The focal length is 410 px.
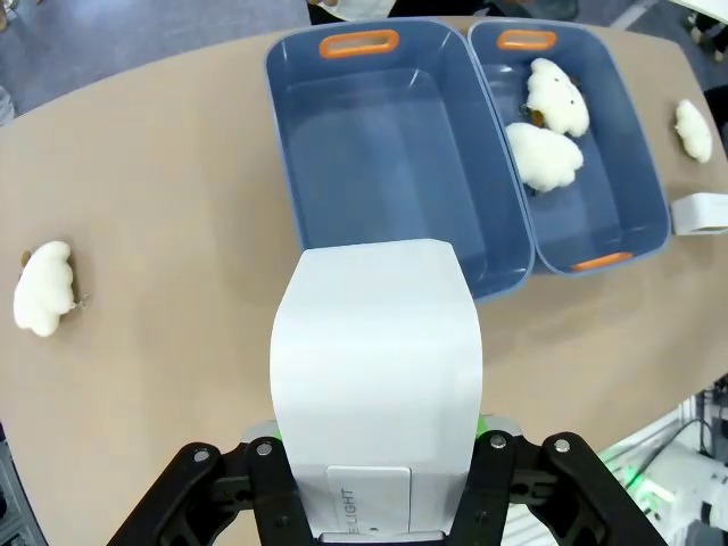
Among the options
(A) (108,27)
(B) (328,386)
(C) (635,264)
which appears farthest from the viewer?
(A) (108,27)

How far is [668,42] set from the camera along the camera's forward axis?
0.530m

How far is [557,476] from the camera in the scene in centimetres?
8.9

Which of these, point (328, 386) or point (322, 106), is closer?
point (328, 386)

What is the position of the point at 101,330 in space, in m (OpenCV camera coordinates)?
(-0.282, 0.055, 0.381)

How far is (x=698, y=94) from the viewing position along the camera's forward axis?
52.7 centimetres

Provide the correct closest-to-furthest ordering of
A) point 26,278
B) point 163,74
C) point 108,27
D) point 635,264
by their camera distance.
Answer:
1. point 26,278
2. point 163,74
3. point 635,264
4. point 108,27

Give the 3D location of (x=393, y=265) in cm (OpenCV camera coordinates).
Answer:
(0.7, -0.3, 10.4)

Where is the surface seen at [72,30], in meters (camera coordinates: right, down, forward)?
(-1.252, -1.070, 1.210)

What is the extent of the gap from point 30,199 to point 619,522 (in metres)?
0.576

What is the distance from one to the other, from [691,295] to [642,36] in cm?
45.3

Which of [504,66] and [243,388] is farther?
[504,66]

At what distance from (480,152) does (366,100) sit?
139mm

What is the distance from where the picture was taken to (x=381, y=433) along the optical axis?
87mm

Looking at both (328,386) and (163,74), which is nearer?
(328,386)

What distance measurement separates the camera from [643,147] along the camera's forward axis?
15.16 inches

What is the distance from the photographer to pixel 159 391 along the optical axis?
384 millimetres

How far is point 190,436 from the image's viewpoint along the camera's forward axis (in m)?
0.383

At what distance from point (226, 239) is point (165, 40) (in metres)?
1.386

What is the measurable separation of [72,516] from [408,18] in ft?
2.217

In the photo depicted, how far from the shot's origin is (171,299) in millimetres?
395

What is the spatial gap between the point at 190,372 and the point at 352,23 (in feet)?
1.249

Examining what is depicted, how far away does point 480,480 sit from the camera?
86 millimetres
